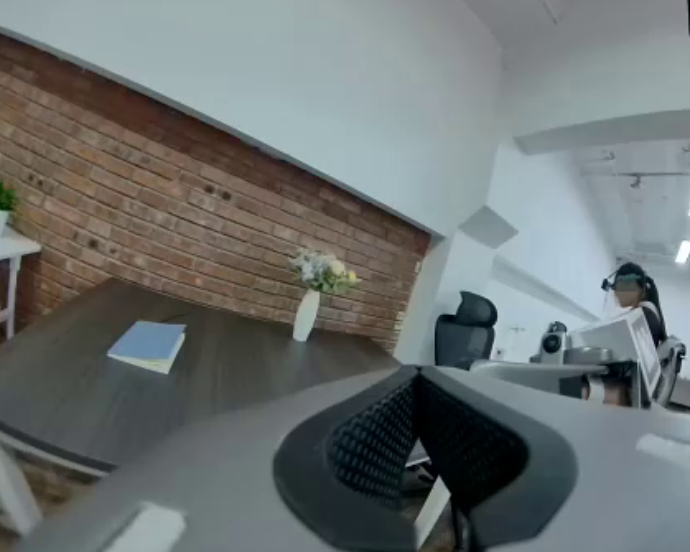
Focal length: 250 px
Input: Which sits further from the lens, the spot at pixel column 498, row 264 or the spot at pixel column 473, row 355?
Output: the spot at pixel column 498, row 264
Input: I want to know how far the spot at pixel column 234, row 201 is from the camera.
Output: roughly 99.5 centimetres
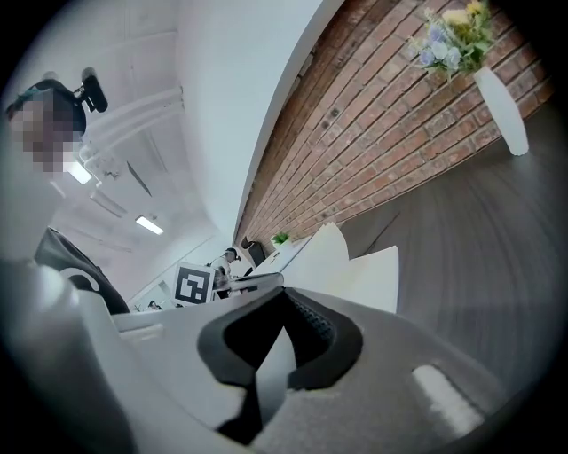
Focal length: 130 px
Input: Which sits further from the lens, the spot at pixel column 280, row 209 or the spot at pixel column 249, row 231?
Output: the spot at pixel column 249, row 231
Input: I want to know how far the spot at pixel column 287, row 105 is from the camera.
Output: roughly 55.1 centimetres
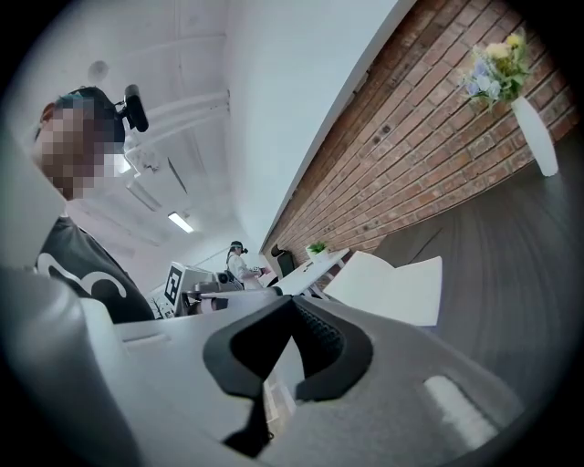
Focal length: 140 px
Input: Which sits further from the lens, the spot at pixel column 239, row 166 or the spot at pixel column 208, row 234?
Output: the spot at pixel column 208, row 234
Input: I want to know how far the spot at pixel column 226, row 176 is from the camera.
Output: roughly 273.1 centimetres
